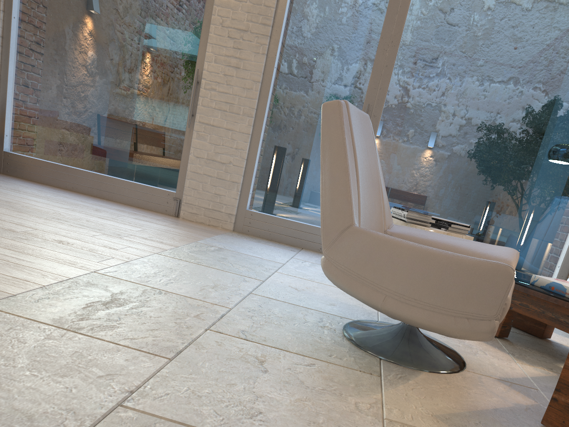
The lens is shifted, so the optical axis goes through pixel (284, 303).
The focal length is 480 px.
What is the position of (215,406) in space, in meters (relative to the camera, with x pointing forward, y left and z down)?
(1.34, 0.19, 0.28)

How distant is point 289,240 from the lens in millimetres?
4555

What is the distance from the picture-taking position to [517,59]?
3954 millimetres

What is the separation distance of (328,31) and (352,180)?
9.20ft

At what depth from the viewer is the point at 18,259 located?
2241mm

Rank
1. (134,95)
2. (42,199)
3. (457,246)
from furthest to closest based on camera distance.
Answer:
(134,95) > (42,199) > (457,246)

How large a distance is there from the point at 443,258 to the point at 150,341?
105 centimetres

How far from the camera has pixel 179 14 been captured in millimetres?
4327

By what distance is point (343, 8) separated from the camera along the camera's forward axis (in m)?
4.09

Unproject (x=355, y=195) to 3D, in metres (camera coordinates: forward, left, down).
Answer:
(2.02, -0.30, -0.45)

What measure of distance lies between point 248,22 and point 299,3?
1.54ft

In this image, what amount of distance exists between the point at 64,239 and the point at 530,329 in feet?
9.61

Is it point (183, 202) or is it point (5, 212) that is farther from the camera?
point (183, 202)

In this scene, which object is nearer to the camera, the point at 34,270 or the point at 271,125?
the point at 34,270

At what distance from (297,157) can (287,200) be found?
15.7 inches

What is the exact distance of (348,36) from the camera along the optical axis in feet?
13.6

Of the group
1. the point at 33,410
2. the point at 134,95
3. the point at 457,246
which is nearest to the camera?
the point at 33,410

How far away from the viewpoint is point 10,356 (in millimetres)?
1361

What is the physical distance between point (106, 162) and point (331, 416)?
4.19m

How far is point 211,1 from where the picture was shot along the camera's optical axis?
420 centimetres

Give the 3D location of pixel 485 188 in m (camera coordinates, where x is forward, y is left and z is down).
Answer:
(4.21, -1.75, -1.01)

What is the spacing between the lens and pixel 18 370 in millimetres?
1299

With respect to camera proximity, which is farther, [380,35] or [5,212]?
[380,35]
